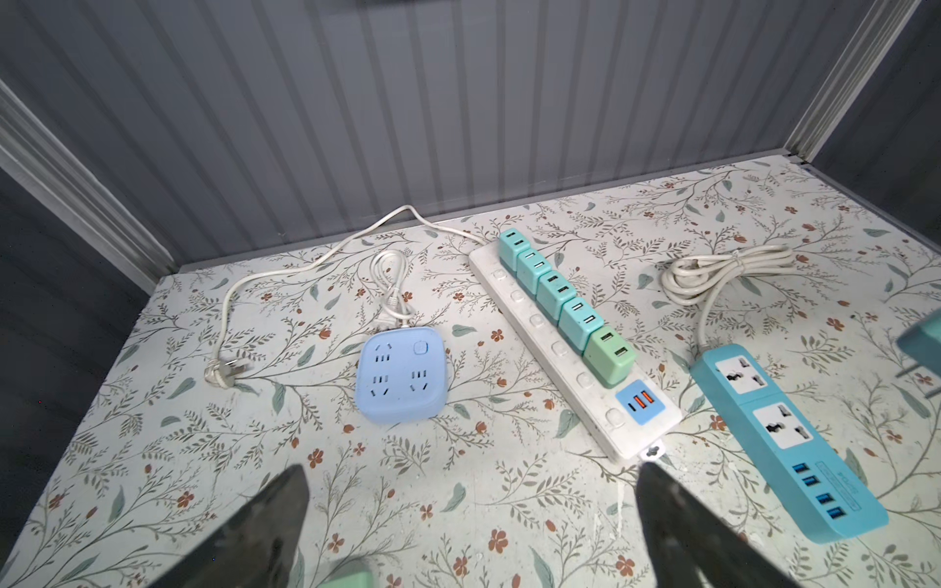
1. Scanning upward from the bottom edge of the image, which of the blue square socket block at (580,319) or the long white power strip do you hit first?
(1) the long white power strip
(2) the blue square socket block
(1) the long white power strip
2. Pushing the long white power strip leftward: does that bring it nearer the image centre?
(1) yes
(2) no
(1) yes
